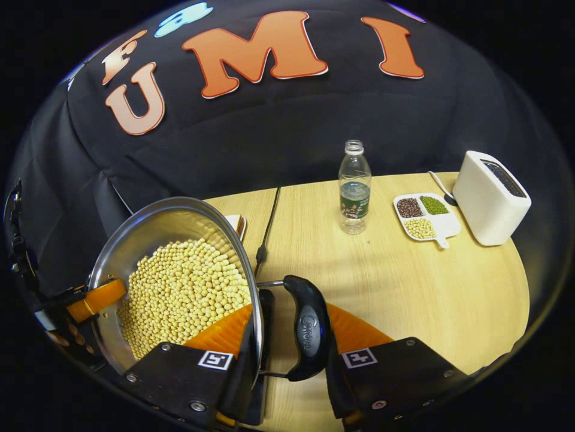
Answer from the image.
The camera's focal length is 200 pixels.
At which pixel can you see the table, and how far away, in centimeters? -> (439,299), 24 centimetres
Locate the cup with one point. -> I don't see the cup anywhere in the frame.
